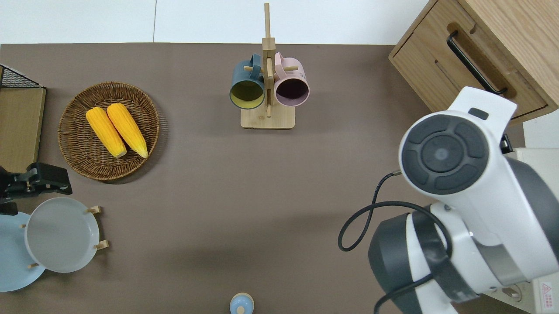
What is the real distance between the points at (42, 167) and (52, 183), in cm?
2.9
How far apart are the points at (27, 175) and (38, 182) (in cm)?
1.7
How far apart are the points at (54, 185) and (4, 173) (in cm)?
7.3
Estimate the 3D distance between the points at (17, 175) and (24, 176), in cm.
1.1
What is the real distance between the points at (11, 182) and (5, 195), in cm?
3.0
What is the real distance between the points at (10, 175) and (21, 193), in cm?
3.7
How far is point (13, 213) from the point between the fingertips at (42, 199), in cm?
4.4
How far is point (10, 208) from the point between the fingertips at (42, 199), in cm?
4.5
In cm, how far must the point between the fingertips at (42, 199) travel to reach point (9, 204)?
4.5
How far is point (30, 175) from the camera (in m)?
0.43
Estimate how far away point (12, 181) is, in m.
0.42
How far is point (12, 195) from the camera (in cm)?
43.0
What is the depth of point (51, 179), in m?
0.45
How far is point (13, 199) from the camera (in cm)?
43.6
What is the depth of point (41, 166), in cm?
43.6
